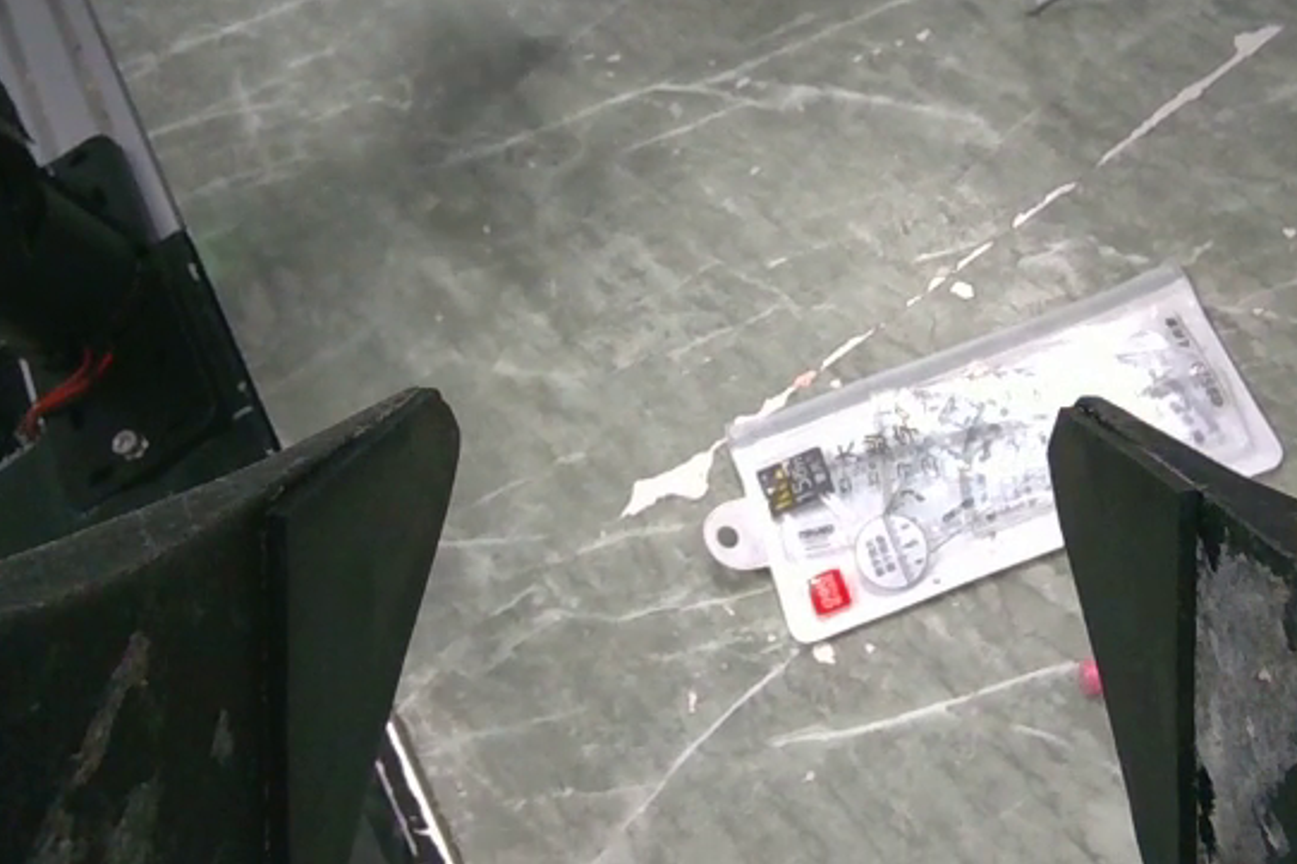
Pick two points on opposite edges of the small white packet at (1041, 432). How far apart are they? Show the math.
Real size ≈ 19.0 cm
Endpoints: (713, 557), (1228, 361)
Size in pixels = √((1228 - 713)² + (557 - 361)²) = 551 px
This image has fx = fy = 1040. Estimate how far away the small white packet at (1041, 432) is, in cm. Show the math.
Depth = focal length × real size / size in pixels = 1040 × 19.0 / 551 = 35.9 cm
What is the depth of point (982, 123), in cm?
43.1
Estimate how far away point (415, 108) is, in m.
0.50
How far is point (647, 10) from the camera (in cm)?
50.0
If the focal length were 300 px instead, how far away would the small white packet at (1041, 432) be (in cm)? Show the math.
Depth = focal length × real size / size in pixels = 300 × 19.0 / 551 = 10.3 cm
